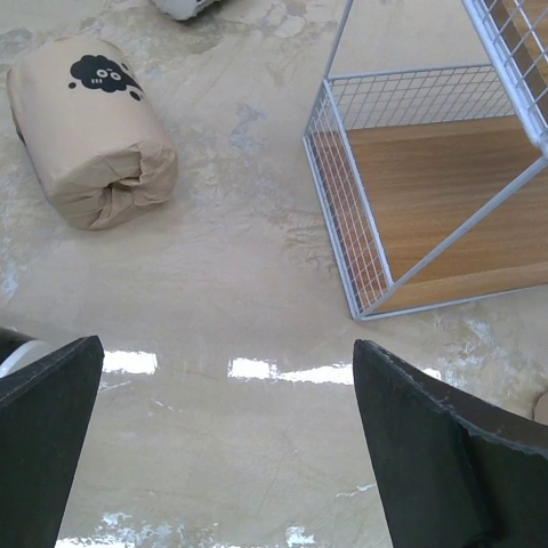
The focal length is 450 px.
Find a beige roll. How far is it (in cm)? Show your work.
Pixel: (93, 131)
Edge pixels: (31, 159), (148, 100)
Size in the image = sqrt((148 - 31)**2 + (159 - 100)**2) = 131 px
Actual size ~ 9.9 cm
Depth = focal length * actual size / size in the image = 450 * 9.9 / 131 = 34.0 cm
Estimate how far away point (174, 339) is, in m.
0.37
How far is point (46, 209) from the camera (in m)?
0.40
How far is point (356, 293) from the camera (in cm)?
39.1
